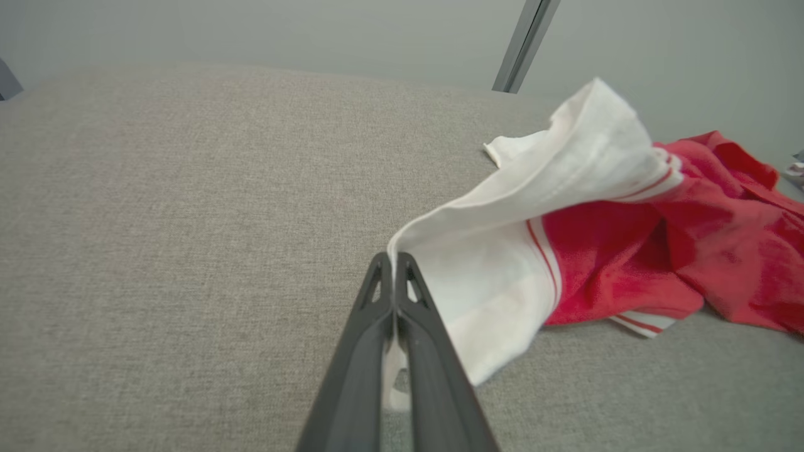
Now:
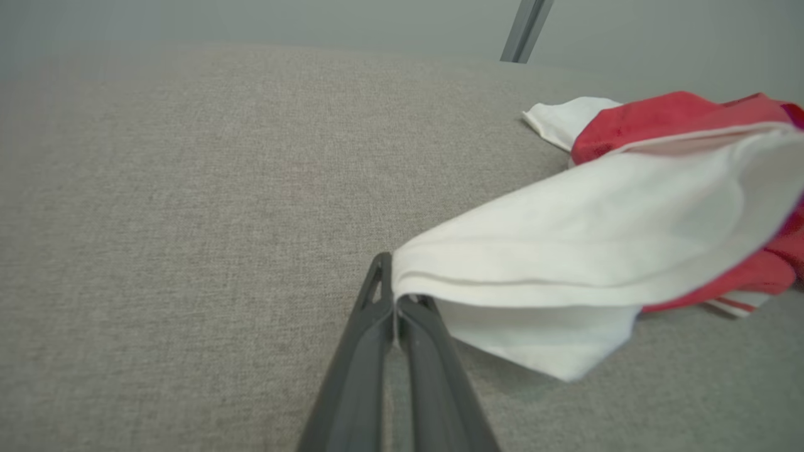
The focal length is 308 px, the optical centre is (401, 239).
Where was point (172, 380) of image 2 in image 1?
[154, 356]
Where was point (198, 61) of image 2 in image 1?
[203, 85]
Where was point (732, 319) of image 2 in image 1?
[642, 338]
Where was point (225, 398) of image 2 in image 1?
[193, 372]
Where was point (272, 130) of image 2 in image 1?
[258, 152]
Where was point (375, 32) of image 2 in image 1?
[376, 54]
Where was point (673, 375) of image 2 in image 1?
[574, 381]
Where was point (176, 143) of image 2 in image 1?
[176, 161]
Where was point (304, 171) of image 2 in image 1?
[281, 191]
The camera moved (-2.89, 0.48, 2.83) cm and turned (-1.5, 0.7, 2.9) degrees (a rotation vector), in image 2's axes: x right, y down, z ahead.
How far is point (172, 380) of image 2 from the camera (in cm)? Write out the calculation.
Match in image 1: (154, 356)
Lens distortion: too large to triangulate
Estimated depth ~ 10.2 cm
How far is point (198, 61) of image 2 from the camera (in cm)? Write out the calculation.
Match in image 1: (203, 85)
Lens distortion: small
Without the rotation = (203, 85) rotated by (1.5, -0.7, -2.9) degrees = (187, 84)
Disparity in y = 84 - 61 = 23 px
Pixels from centre = 84 - 239 = -155 px
Depth = (focal length * move down - pixels from centre * move ahead) / disparity = (308 * 0.48 - (-155) * 2.83) / 23 = (147.84 - (-438.65)) / 23 = 586.49 / 23 = 25.5 cm
